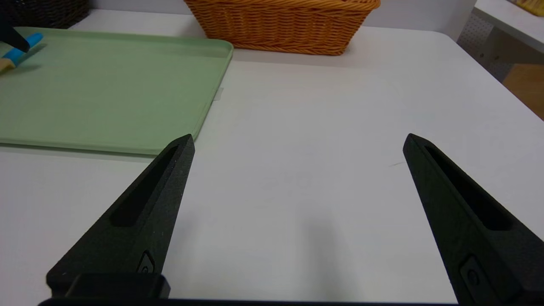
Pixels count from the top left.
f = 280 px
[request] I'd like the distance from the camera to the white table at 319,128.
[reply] Somewhere near 0.303 metres.
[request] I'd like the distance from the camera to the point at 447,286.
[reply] Somewhere near 0.182 metres.
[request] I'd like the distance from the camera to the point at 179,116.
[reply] Somewhere near 0.307 metres.
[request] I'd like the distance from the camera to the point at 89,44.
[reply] Somewhere near 0.434 metres.
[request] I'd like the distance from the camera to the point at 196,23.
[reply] Somewhere near 0.532 metres.
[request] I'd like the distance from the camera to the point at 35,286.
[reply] Somewhere near 0.172 metres.
